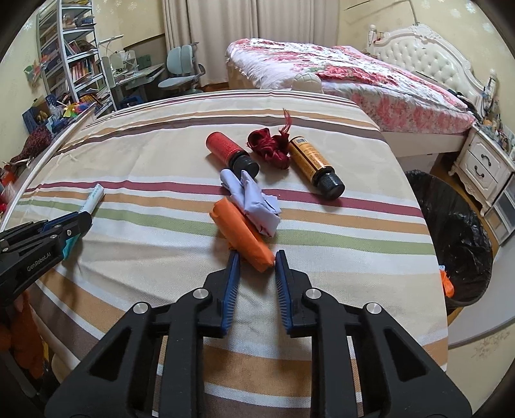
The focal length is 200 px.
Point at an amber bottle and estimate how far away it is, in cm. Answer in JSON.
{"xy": [313, 164], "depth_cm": 16.1}
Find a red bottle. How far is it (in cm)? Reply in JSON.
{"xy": [230, 151], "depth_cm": 17.5}
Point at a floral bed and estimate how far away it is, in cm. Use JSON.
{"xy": [337, 73], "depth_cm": 54.7}
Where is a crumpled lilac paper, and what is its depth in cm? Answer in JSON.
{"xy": [252, 200], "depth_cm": 11.8}
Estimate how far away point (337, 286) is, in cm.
11.3
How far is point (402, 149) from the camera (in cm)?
81.9
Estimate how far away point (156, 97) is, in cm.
217.8
